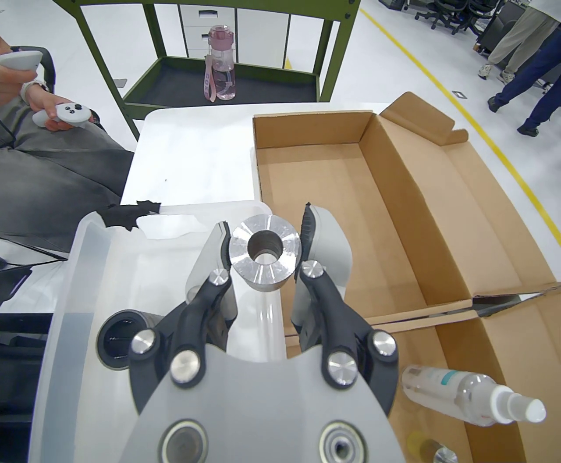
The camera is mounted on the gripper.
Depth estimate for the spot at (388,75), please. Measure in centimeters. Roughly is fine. About 172 cm
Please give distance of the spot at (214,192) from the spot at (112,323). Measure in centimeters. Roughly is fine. About 22 cm
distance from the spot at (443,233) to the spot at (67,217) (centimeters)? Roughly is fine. About 72 cm
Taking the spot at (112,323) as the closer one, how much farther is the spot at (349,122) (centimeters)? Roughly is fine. About 18 cm
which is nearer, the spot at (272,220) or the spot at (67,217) The spot at (272,220)
